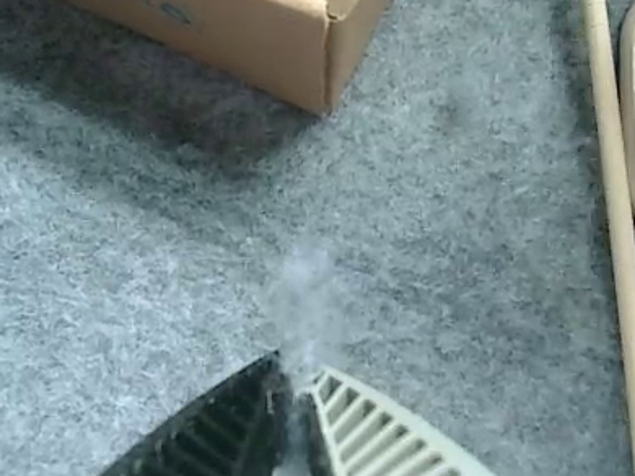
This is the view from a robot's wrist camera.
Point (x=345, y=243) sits 186mm from the camera.
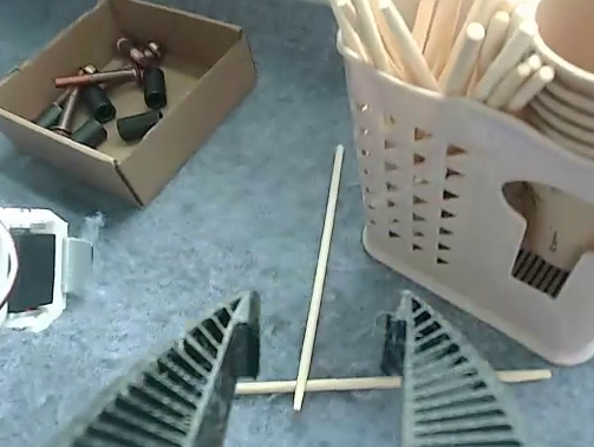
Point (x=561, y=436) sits 265mm from the camera.
